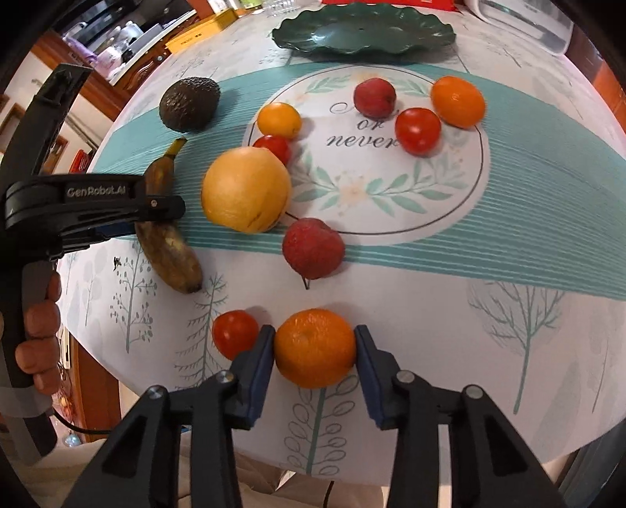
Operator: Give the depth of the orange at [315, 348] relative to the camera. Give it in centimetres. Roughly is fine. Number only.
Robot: 10
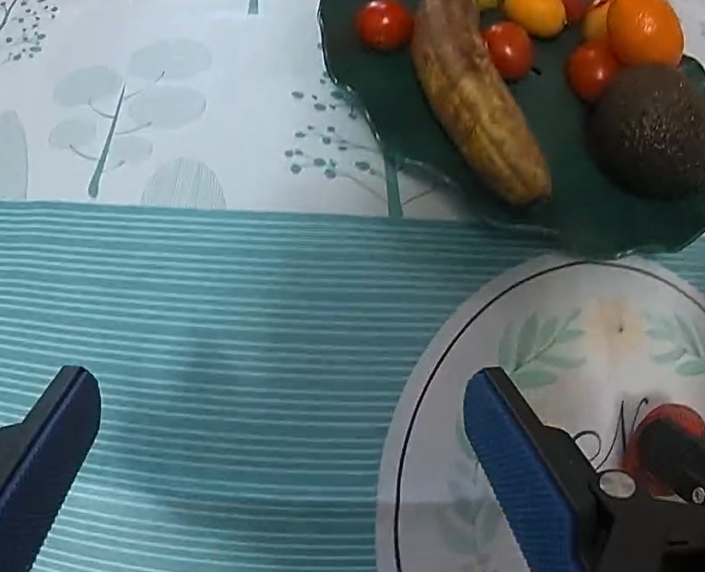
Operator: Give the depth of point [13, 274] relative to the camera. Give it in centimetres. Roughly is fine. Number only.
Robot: 18
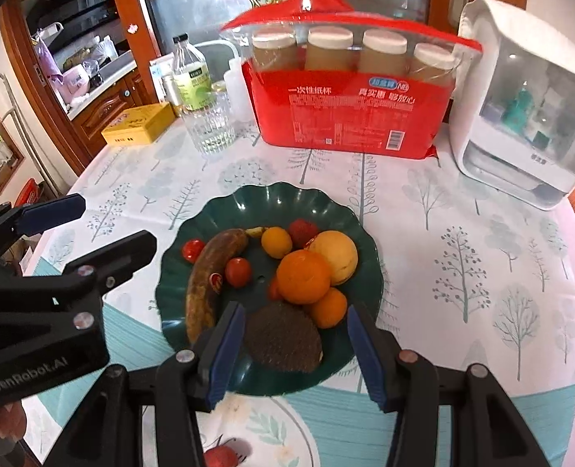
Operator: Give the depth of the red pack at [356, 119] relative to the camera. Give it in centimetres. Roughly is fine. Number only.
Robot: 32
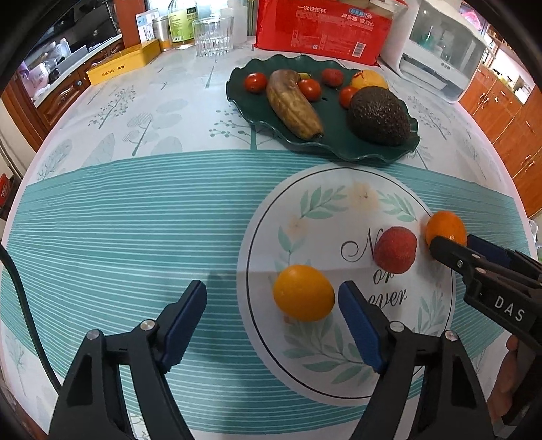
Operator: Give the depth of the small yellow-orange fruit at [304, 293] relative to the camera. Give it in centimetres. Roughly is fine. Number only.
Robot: 11
